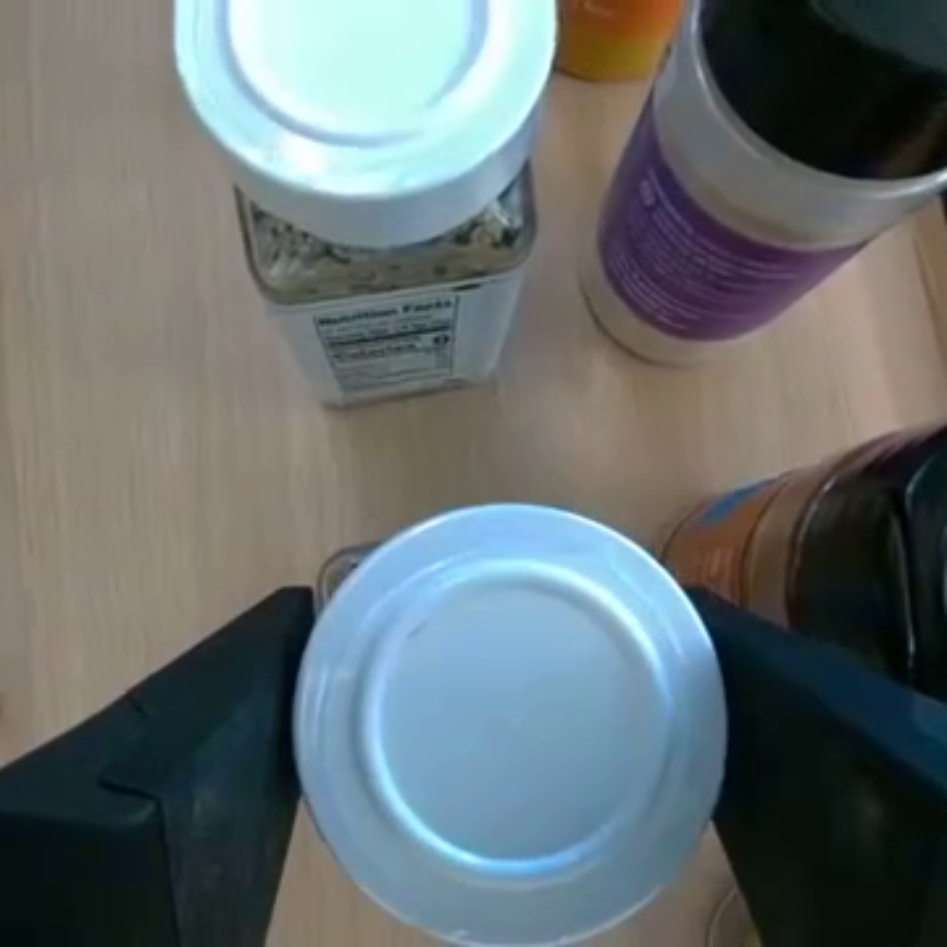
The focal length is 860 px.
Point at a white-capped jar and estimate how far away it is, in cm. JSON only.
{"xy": [511, 724], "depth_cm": 8.1}
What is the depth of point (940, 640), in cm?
8.8
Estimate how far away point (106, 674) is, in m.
0.19
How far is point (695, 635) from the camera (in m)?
0.08
